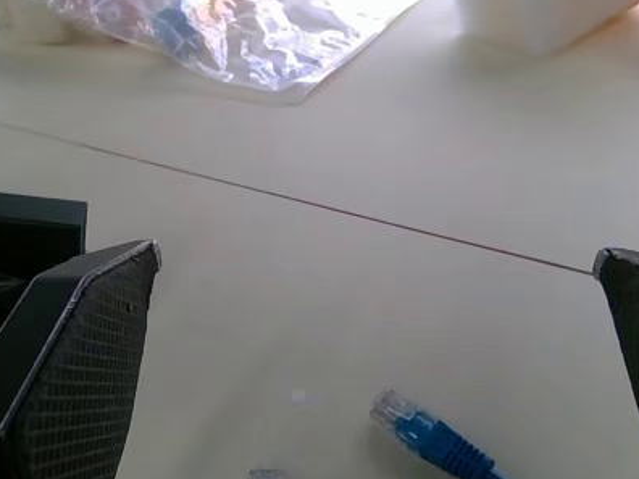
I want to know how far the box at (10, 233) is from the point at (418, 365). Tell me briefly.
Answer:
About 5.6 inches.
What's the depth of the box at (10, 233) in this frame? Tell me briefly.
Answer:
The depth is 7.7 inches.
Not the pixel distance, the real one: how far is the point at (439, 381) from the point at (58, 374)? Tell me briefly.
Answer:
Approximately 6.7 inches.
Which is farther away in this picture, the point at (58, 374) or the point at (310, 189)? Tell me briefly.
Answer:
That would be the point at (310, 189).
